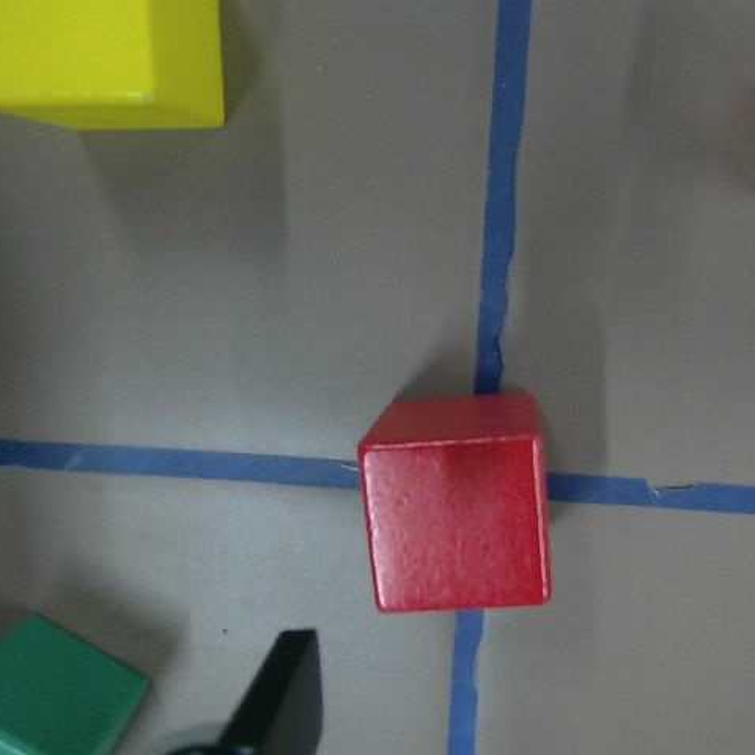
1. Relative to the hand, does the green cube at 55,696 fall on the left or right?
left
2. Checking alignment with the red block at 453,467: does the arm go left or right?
left
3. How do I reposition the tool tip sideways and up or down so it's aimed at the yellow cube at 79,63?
left 0.109 metres, up 0.131 metres
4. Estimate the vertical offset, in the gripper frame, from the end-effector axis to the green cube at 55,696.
down 0.054 metres
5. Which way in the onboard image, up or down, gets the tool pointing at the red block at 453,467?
up
